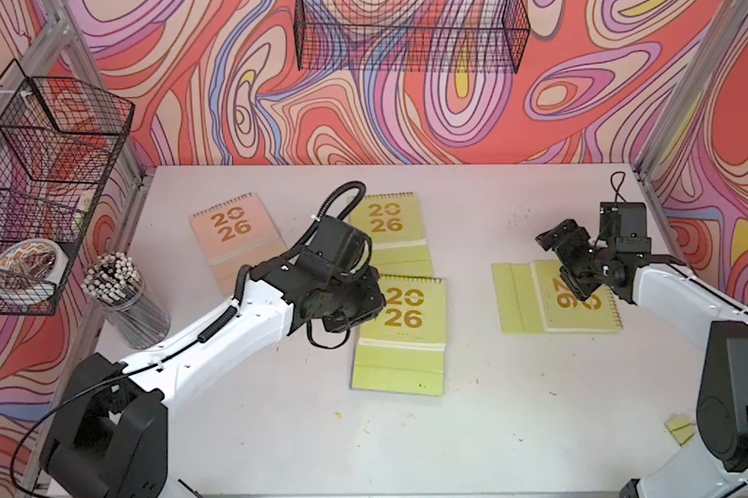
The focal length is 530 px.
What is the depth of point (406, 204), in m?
1.151
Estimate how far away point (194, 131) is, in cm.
118.2
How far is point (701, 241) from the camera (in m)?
1.078
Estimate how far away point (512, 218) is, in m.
1.130
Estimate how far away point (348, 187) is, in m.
0.685
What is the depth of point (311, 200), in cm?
116.7
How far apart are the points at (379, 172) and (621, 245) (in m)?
0.624
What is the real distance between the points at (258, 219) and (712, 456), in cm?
85.8
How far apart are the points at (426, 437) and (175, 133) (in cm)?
81.8
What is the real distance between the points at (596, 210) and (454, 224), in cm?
31.9
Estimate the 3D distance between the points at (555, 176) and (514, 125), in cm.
16.4
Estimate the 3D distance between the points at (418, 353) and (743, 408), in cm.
51.1
